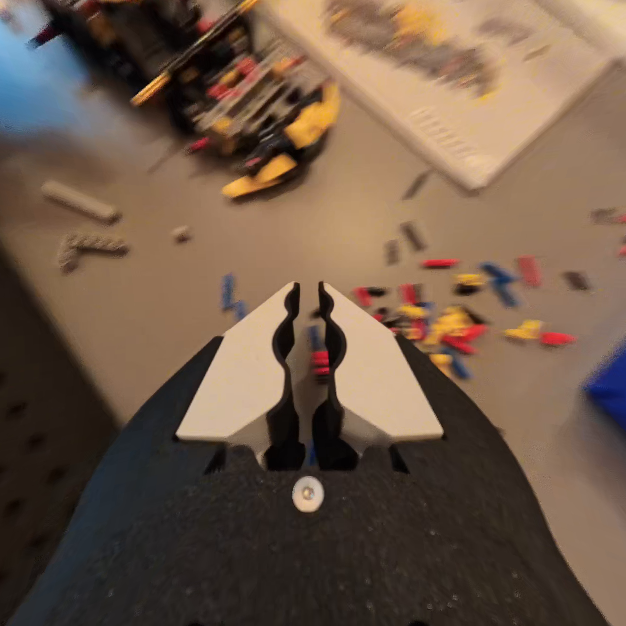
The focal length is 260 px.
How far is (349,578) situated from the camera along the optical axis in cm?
4.0

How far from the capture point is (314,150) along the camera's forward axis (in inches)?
8.00

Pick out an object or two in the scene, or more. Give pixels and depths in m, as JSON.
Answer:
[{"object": "tabletop", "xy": [305, 220], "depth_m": 0.196}]

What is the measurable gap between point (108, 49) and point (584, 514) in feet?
1.466

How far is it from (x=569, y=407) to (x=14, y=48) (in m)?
0.503

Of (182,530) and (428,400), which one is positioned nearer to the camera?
(182,530)

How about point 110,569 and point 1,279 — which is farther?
point 1,279

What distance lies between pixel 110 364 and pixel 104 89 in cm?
22.0

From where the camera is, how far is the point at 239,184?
0.626 feet

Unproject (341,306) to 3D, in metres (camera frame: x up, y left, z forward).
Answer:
(0.003, -0.012, 0.112)

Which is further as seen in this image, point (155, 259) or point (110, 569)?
point (155, 259)

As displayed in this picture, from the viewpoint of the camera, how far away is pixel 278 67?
188mm

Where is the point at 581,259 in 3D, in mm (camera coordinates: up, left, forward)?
(40, -200, 196)

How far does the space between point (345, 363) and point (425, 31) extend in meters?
0.310

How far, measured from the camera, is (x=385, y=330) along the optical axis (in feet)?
0.322

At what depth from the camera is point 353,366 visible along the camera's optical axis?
0.271ft

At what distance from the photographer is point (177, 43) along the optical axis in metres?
0.187

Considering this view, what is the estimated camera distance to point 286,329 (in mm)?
102
